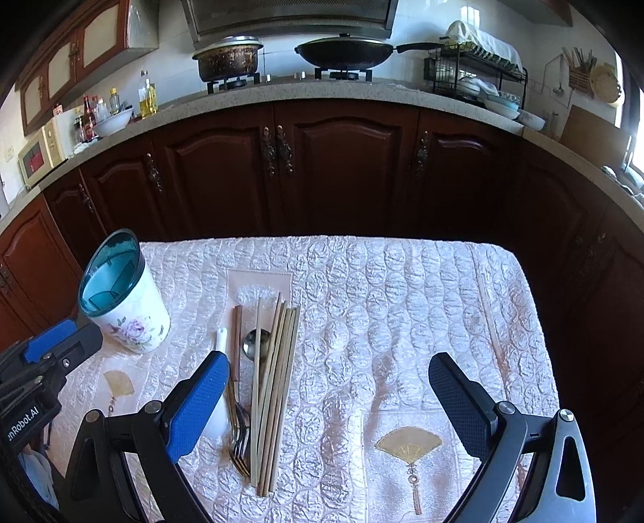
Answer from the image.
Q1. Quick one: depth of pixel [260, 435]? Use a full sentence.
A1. The camera is separated from pixel [260, 435] by 23.0 cm.

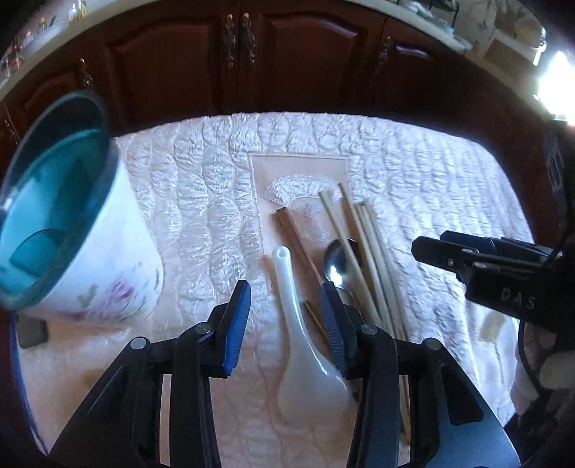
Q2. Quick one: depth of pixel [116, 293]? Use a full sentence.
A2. The camera is separated from pixel [116, 293] by 9.4 cm.

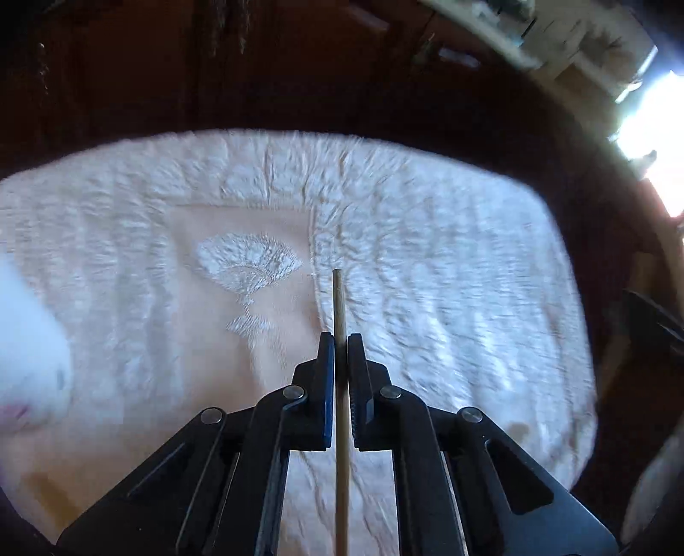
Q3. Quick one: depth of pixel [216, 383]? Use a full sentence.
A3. The camera is separated from pixel [216, 383] by 13.5 cm.

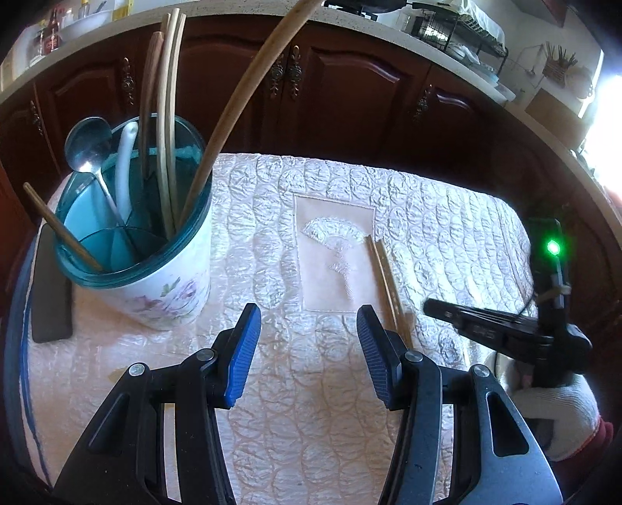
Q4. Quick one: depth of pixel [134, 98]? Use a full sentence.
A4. The camera is separated from pixel [134, 98] by 39.8 cm.

